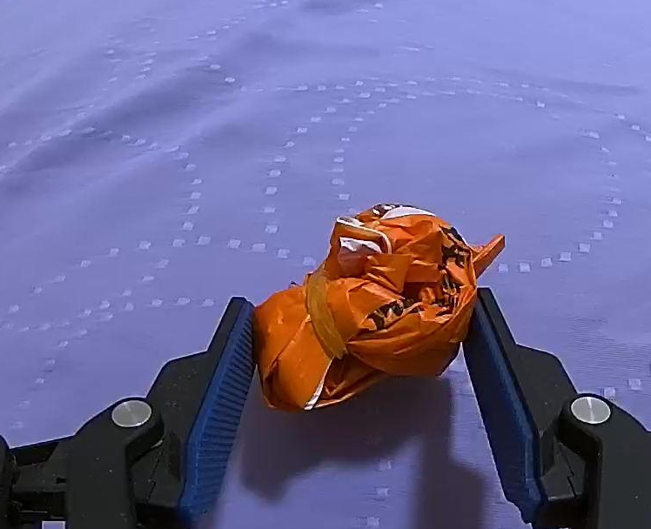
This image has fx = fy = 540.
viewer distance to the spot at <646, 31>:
0.223 m.
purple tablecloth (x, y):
<265, 71>
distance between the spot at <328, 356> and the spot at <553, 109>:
0.147 m.
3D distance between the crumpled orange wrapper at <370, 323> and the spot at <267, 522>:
0.057 m.
